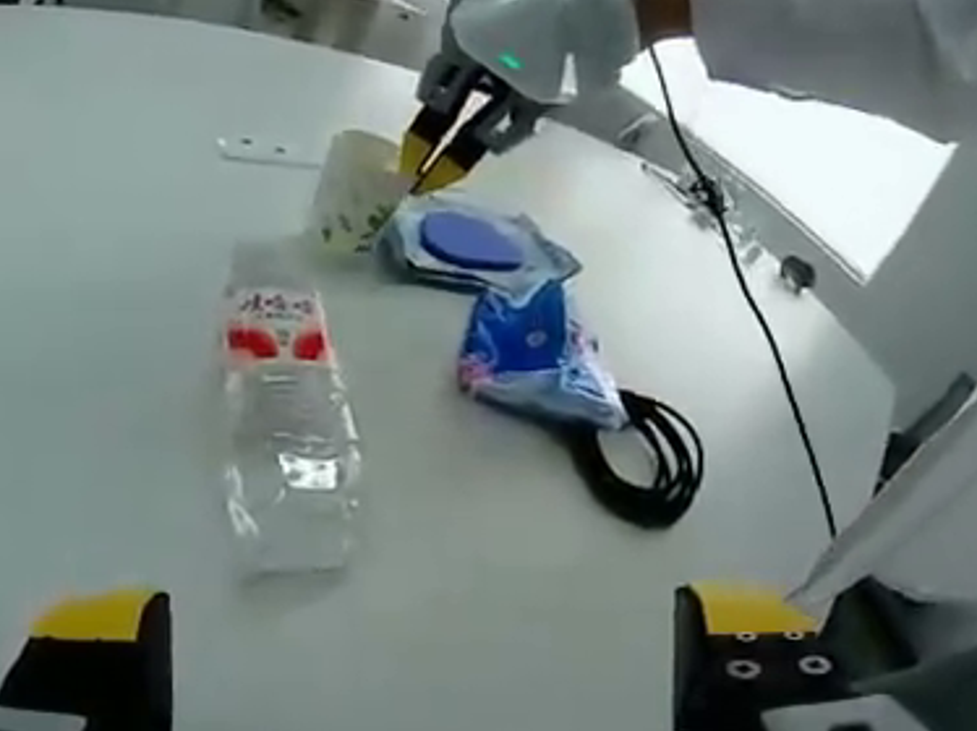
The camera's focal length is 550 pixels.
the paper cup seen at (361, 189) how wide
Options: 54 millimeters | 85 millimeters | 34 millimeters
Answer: 54 millimeters
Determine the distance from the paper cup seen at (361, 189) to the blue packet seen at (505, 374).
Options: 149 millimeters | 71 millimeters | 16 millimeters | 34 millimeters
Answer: 149 millimeters
